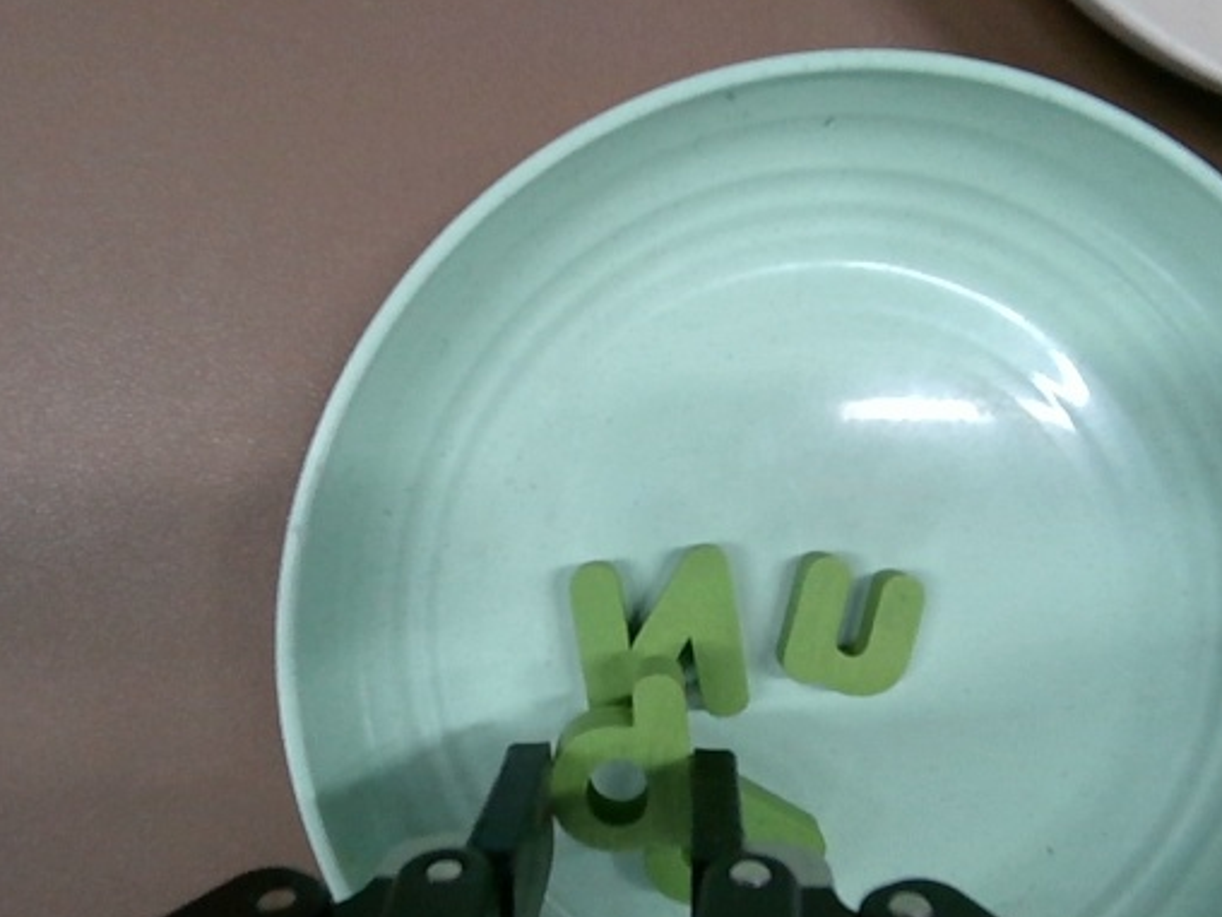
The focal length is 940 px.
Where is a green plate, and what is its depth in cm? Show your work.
Location: (920, 316)
Edges: (819, 822), (954, 59)
Span in the image = sqrt((954 - 819)^2 + (822 - 59)^2) = 775 px
Actual span ≈ 14.0 cm
Depth = focal length * actual span / span in the image = 940 * 14.0 / 775 = 17.0 cm
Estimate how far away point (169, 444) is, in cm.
17.5
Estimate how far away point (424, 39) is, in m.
0.175
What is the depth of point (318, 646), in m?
0.154
